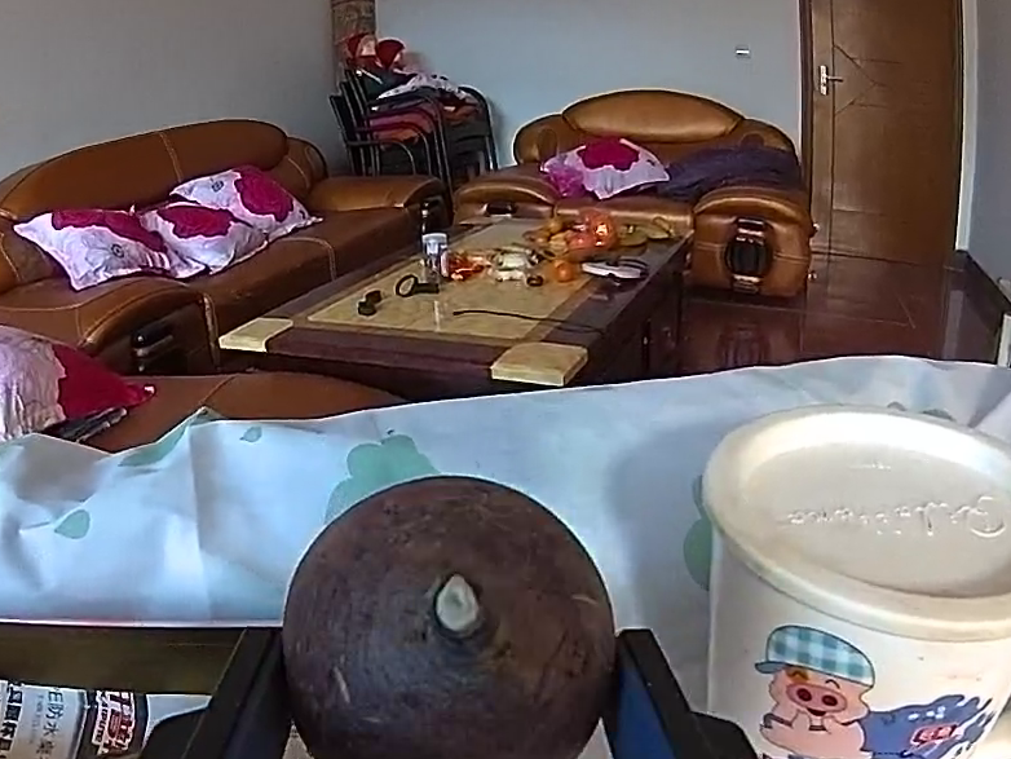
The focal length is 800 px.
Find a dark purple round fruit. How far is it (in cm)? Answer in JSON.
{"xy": [444, 623], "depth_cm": 9.5}
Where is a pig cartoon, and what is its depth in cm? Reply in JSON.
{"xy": [817, 675], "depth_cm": 14.7}
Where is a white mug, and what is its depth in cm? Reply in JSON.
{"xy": [896, 565], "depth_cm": 14.9}
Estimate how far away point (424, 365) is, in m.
1.496
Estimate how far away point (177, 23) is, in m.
3.148
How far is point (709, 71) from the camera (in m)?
3.722
